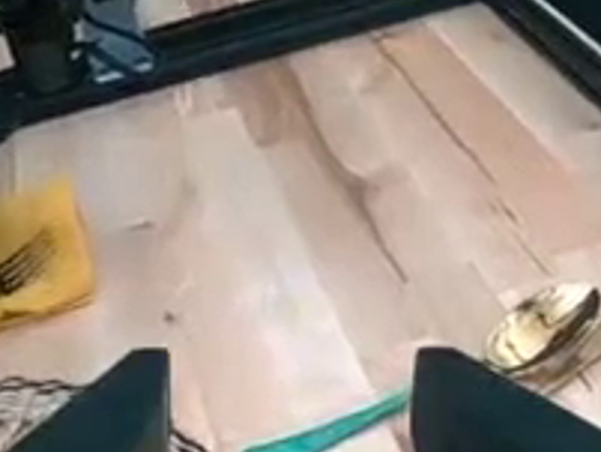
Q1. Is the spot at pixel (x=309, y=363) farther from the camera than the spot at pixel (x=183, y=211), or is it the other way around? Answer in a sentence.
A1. In terms of distance to the camera, between the spot at pixel (x=309, y=363) and the spot at pixel (x=183, y=211) the larger belongs to the spot at pixel (x=183, y=211).

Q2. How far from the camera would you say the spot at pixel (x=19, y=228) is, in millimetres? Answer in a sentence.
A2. The spot at pixel (x=19, y=228) has a depth from the camera of 651 mm.

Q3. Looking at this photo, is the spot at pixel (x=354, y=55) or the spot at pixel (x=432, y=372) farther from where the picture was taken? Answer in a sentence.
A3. Given the spot at pixel (x=354, y=55) and the spot at pixel (x=432, y=372), the farther one from the lens is the spot at pixel (x=354, y=55).

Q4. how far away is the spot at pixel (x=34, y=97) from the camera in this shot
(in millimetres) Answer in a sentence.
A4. Looking through the camera, the spot at pixel (x=34, y=97) is about 777 mm away.

